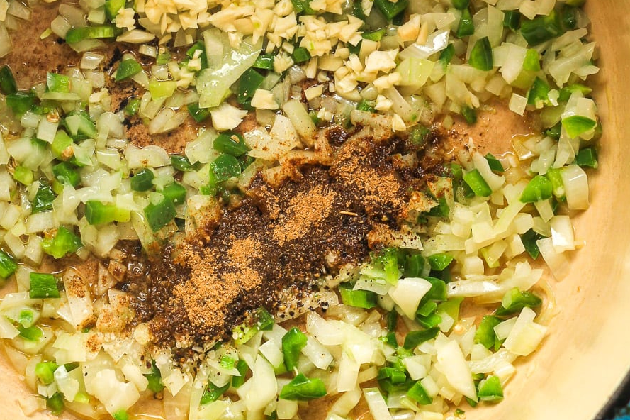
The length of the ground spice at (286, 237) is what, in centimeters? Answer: 10.7
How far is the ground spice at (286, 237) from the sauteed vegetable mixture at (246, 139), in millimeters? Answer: 34
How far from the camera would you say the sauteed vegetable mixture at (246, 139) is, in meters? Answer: 0.341
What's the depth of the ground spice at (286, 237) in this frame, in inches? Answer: 13.0
